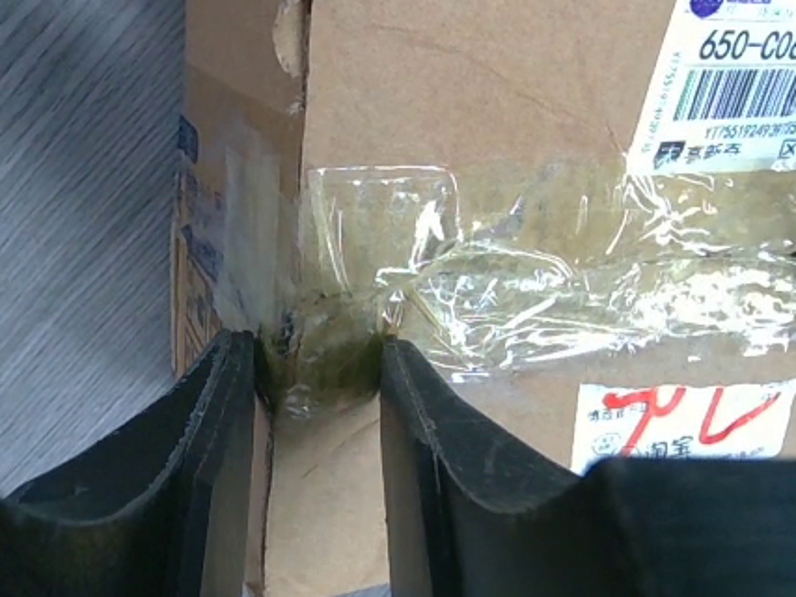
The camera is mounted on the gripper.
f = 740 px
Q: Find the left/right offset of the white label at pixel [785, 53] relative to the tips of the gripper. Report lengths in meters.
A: right 0.098 m
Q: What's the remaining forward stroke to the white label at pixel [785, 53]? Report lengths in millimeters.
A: about 47 mm
